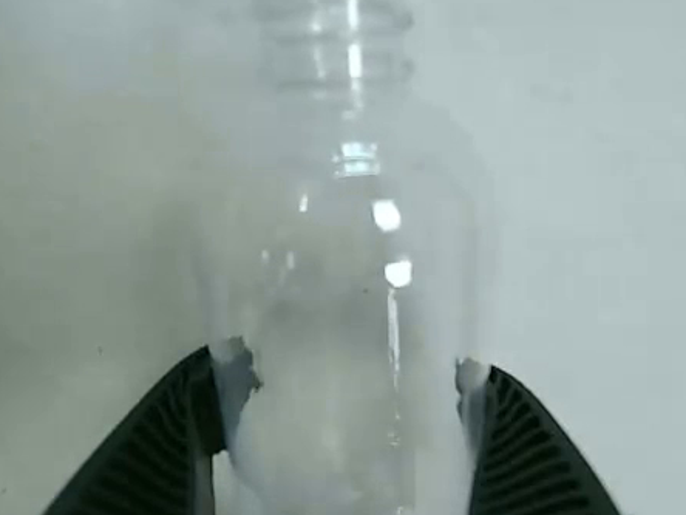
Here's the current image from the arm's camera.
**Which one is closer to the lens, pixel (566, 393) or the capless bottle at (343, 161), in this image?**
The capless bottle at (343, 161)

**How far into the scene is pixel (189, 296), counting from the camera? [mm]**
131 millimetres

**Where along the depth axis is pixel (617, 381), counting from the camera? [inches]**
5.8 inches

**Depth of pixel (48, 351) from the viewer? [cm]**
13.0 centimetres

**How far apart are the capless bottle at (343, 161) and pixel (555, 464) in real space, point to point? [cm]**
6.3 centimetres

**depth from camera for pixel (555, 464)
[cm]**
9.8 centimetres

